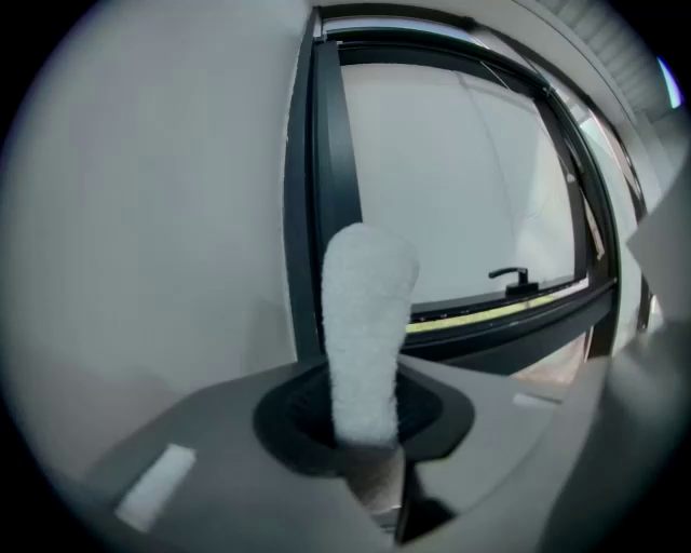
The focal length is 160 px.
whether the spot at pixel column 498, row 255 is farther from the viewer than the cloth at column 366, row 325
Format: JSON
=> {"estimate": true}
